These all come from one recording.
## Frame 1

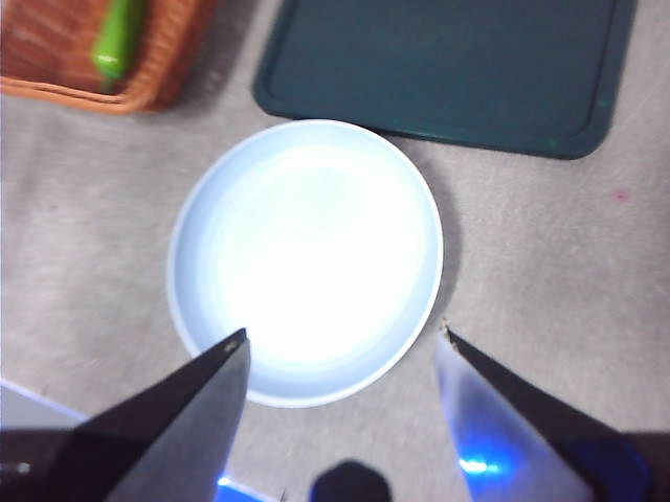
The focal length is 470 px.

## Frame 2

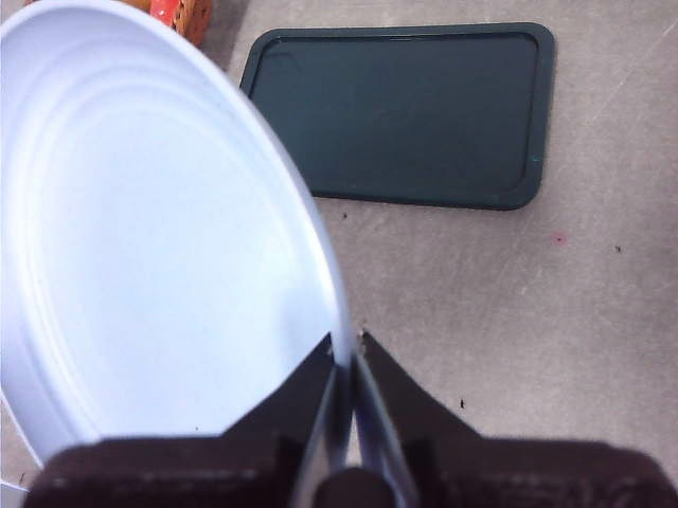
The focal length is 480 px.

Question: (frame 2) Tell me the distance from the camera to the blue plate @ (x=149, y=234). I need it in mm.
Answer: 174 mm or so.

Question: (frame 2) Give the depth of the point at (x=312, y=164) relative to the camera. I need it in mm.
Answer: Approximately 398 mm.

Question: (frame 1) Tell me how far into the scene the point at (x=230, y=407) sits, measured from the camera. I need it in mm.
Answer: I'd say 111 mm.

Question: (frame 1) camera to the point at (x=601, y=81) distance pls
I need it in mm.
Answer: Close to 310 mm.

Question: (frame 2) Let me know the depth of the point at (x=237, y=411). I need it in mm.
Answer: The camera is 169 mm from the point at (x=237, y=411).

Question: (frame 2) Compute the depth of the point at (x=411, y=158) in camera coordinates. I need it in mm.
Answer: The camera is 378 mm from the point at (x=411, y=158).

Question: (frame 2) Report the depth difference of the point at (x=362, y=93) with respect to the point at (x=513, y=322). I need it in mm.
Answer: I'd say 83 mm.

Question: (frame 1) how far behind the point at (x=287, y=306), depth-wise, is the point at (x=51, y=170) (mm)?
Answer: Depth difference is 90 mm.

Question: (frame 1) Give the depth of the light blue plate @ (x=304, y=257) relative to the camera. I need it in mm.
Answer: Approximately 344 mm.

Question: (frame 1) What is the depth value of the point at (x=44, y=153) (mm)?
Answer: 436 mm from the camera.

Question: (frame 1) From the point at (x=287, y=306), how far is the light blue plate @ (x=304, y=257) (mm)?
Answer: Looks like 38 mm.

